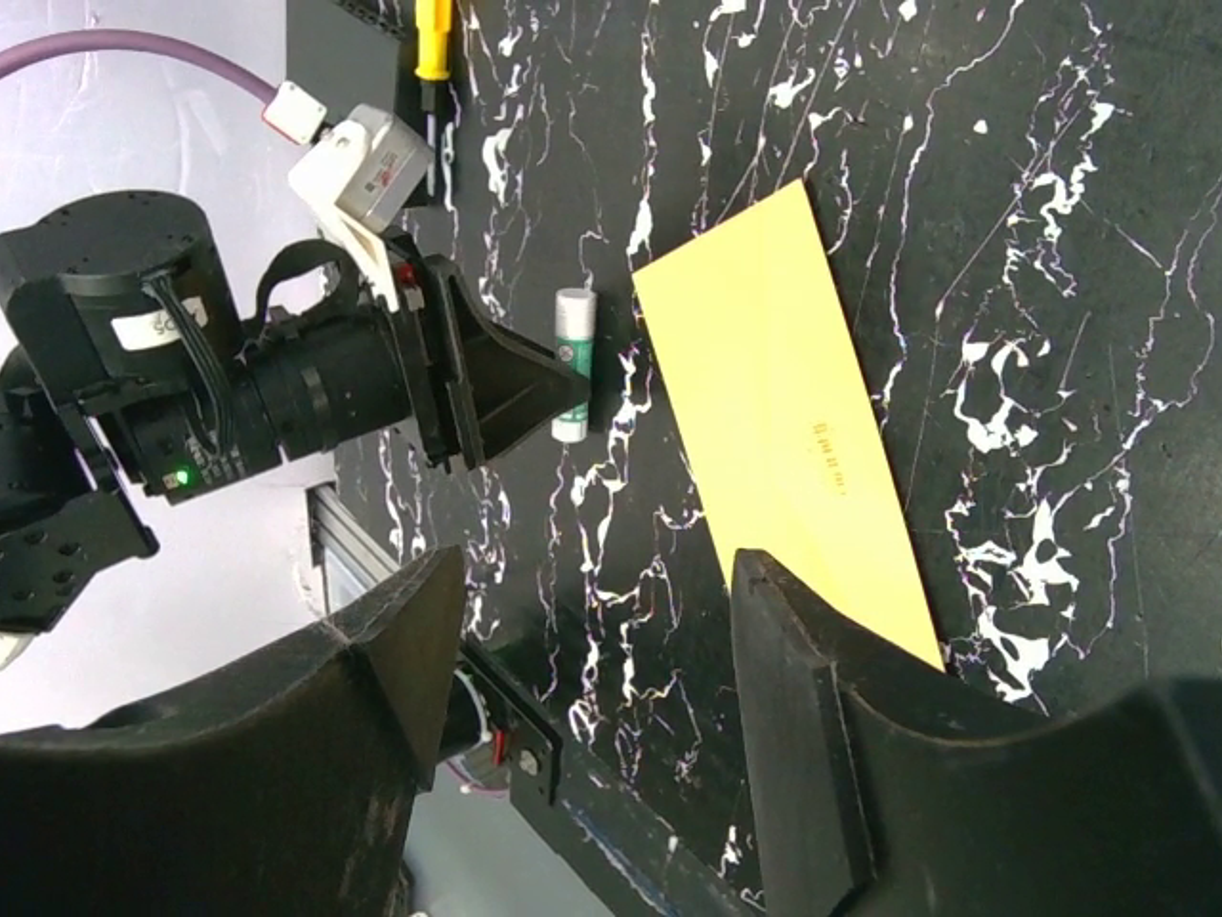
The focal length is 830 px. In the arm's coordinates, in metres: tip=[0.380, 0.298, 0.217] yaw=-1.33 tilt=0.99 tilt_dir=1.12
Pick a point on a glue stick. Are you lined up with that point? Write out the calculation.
Glue stick: at (575, 300)
Spot straight below the gripper: (1061, 400)
Offset right in the image ≈ -0.243 m
Offset up in the image ≈ 0.013 m
Image right, in the arm's axes = (cos(yaw), sin(yaw)) = (cos(-1.33), sin(-1.33)) = (0.238, -0.971)
Image up, in the arm's axes = (-sin(yaw), cos(yaw)) = (0.971, 0.238)
Move = offset right · image right + offset up · image up = -0.243 · (0.238, -0.971) + 0.013 · (0.971, 0.238) = (-0.045, 0.239) m
New position = tip + move = (0.380, 0.298) + (-0.045, 0.239) = (0.335, 0.537) m
Distance to move = √((-0.045)² + 0.239²) = 0.243 m
Lined up (within 0.02 m)? 0.243 ≥ 0.02, so no
